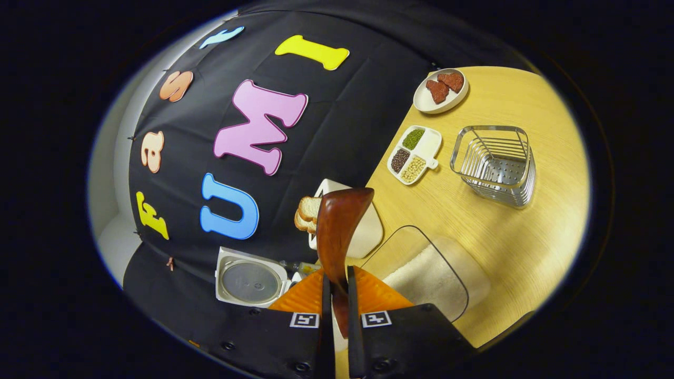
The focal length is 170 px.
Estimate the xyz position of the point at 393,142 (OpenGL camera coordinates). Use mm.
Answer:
(188, 197, -525)

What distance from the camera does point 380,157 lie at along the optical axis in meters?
0.66

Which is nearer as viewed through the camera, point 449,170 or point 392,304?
point 392,304

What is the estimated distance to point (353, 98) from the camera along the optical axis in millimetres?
540

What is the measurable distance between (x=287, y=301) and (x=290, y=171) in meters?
0.61

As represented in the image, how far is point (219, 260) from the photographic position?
14.77 inches

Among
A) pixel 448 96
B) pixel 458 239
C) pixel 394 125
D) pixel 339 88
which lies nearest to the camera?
pixel 458 239

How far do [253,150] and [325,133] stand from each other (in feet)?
0.94

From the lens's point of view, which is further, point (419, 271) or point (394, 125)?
point (394, 125)

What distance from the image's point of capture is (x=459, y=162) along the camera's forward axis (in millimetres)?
254

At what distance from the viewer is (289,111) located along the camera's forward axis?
1.752ft

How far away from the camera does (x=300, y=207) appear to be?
16.15 inches

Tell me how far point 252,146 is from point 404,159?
21.29 inches

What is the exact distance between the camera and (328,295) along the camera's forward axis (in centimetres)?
8.9

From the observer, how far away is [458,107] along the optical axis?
0.860 ft

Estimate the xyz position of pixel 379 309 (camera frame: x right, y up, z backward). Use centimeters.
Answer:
(2.3, -7.3, -7.0)

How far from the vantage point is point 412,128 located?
40.4cm

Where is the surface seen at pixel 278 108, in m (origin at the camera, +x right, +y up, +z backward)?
(-0.219, 0.358, -0.520)

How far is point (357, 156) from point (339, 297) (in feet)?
1.98

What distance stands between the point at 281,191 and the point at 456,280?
0.67 meters

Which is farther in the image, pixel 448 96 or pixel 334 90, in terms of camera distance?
pixel 334 90

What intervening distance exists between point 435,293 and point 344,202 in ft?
0.87

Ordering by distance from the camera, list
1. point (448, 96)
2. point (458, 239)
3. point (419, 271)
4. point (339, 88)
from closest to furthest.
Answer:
1. point (458, 239)
2. point (419, 271)
3. point (448, 96)
4. point (339, 88)
